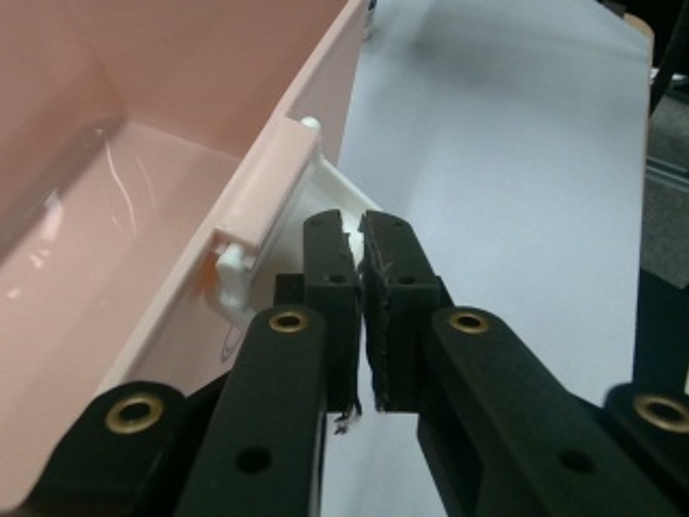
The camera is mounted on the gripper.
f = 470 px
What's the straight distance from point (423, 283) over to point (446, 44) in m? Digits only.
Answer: 0.300
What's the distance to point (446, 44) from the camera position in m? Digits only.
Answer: 0.332
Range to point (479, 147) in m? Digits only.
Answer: 0.284
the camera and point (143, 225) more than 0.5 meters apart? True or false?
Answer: false
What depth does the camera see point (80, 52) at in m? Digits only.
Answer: 0.223
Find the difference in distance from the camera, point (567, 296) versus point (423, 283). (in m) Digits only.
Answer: 0.157
